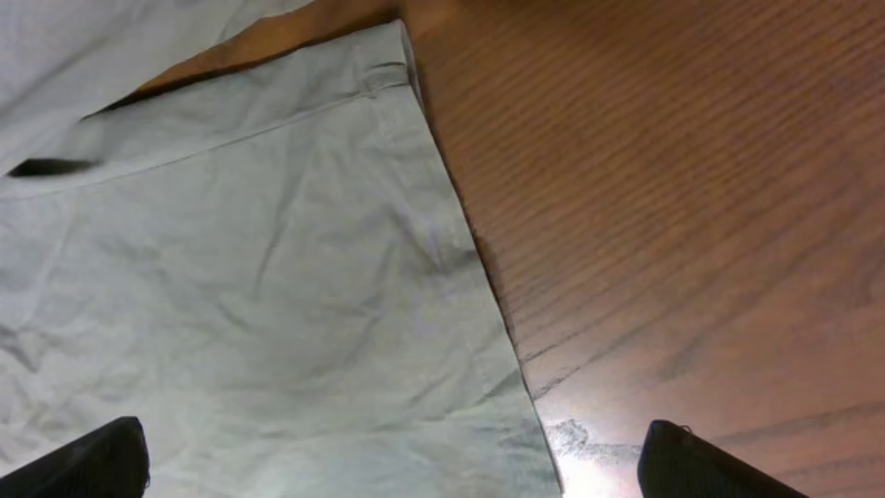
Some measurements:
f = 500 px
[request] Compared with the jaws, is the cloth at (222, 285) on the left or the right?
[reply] left
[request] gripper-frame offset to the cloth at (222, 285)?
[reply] 3.3 inches to the left; 1.4 inches down; 6.0 inches forward
